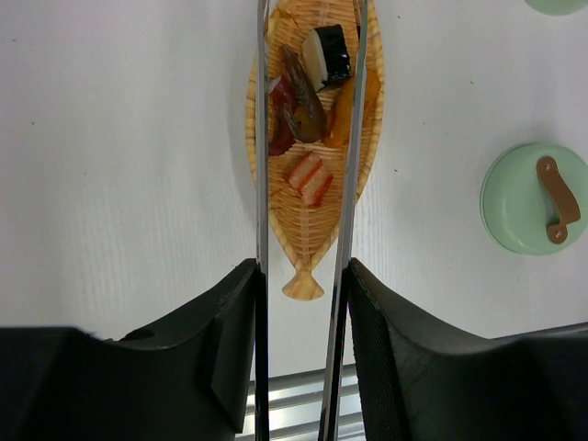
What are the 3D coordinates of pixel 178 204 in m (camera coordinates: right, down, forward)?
(-0.100, -0.014, 0.298)

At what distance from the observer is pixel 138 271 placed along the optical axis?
30.0 centimetres

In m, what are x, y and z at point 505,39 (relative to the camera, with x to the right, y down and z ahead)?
(0.191, -0.167, 0.327)

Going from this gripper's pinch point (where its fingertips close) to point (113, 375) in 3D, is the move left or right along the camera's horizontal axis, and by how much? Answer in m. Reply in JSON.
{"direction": "left", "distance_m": 0.024}

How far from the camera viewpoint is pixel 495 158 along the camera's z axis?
0.339 meters

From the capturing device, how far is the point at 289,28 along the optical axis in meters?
0.274

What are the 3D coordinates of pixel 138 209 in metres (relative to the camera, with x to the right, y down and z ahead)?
(-0.132, -0.010, 0.294)

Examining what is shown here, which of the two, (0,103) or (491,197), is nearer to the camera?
(0,103)

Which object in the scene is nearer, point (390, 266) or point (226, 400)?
point (226, 400)

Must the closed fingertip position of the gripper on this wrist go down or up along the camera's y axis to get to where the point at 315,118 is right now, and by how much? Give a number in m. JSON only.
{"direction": "up", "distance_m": 0.101}

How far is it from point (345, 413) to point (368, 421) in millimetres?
279

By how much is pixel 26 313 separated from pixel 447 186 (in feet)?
1.251

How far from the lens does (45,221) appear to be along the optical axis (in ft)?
0.932

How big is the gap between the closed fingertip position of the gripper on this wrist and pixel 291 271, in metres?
0.174

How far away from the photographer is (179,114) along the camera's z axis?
0.951 ft

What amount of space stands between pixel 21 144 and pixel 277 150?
0.199 metres

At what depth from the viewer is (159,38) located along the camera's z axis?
281 millimetres

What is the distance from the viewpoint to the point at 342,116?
0.285 meters

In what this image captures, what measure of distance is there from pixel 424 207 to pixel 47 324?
34.2 cm

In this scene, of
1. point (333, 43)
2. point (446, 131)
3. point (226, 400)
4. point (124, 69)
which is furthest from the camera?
point (446, 131)

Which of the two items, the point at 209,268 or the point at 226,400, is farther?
the point at 209,268

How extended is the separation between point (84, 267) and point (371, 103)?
0.268 m

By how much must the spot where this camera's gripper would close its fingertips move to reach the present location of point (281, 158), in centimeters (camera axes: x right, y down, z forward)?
(-1.5, -7.0, 14.5)

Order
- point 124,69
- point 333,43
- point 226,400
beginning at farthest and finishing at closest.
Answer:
point 124,69 > point 333,43 > point 226,400

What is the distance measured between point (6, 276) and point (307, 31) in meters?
0.311

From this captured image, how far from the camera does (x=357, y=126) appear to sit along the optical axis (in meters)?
0.284

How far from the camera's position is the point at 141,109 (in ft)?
0.936
